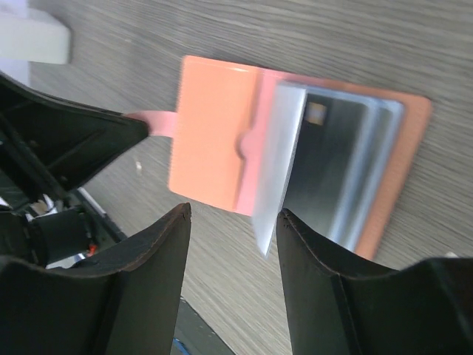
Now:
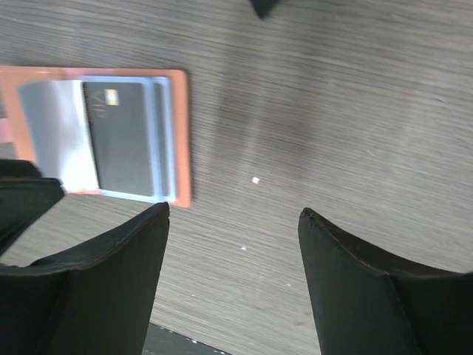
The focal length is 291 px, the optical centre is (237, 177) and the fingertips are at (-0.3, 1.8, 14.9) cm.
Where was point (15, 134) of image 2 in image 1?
[178, 130]
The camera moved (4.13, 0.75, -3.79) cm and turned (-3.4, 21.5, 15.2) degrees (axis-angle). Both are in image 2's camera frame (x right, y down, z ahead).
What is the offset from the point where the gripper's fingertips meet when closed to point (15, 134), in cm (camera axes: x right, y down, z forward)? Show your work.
Same point in image 1: (178, 130)
Lens distortion: small, but the point shifts too little to triangulate reliably
Depth by eye ≈ 25.2 cm
Right of the camera ≈ -19.6 cm
Down from the camera ≈ -3.8 cm
From the fingertips = (right, down, depth) − fingertips = (-19.6, -3.8, 25.2) − (-0.3, 1.8, 14.9) = (-19.3, -5.6, 10.3) cm
Between the fingers? no
